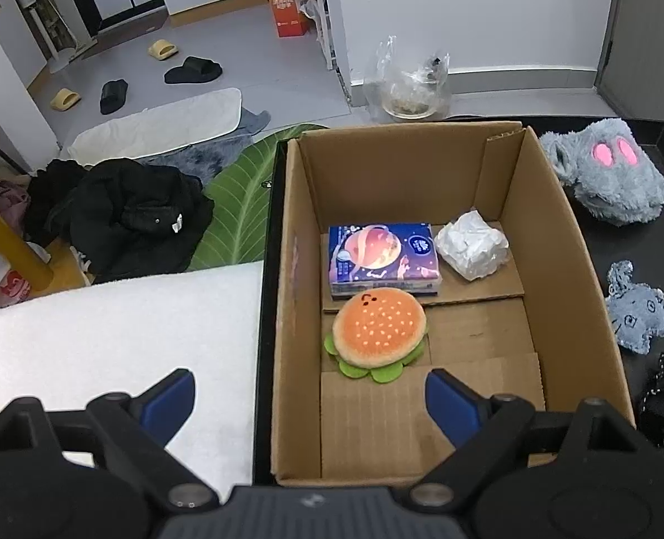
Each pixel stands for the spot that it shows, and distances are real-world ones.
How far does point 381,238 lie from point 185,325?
158 mm

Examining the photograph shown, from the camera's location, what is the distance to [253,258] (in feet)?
2.94

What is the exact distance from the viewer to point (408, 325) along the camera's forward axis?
240 millimetres

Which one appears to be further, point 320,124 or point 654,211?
point 320,124

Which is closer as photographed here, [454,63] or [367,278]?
[367,278]

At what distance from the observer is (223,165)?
3.628 feet

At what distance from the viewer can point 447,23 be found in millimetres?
1000

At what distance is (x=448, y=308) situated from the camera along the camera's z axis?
0.27 meters

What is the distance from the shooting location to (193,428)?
0.824 feet

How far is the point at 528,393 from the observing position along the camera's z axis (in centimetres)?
22.4

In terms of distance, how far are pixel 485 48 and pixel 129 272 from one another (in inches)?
46.43

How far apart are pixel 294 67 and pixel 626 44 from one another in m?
1.20

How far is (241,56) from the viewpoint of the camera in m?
1.51

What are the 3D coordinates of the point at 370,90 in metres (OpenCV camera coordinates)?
(0.111, -0.492, 1.054)

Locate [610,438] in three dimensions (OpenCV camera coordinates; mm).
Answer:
(65, 38, 73)

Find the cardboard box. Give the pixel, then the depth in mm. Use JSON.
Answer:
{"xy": [589, 267], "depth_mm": 174}

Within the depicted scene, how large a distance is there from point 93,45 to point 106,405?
9.597ft
